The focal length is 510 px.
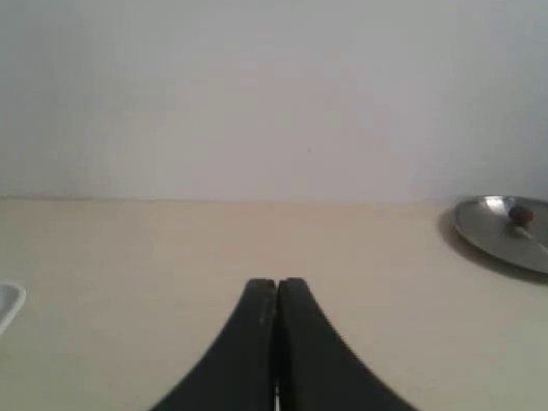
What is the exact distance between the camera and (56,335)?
1.489 feet

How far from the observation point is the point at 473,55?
62.1cm

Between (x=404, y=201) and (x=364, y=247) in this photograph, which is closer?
(x=364, y=247)

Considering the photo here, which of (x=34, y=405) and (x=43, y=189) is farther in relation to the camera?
(x=43, y=189)

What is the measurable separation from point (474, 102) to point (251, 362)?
64.6 centimetres

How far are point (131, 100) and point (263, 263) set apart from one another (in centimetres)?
26.1

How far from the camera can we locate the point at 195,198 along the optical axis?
0.706 metres

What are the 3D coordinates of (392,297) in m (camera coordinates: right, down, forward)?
(0.121, 0.093, 0.529)

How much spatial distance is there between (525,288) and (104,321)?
1.409 feet

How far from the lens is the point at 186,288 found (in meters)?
0.524

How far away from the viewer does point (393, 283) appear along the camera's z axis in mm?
550

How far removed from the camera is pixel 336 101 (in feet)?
2.106

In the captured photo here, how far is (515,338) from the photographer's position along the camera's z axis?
1.578 ft

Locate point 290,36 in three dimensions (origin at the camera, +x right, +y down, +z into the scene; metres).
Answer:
(0.019, -0.200, 0.597)

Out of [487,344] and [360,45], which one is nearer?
[487,344]

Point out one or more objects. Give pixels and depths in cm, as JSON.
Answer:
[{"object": "round metal plate", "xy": [528, 237], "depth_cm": 65.6}]

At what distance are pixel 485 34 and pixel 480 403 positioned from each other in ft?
1.374

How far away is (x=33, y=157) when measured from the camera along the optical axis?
0.664m
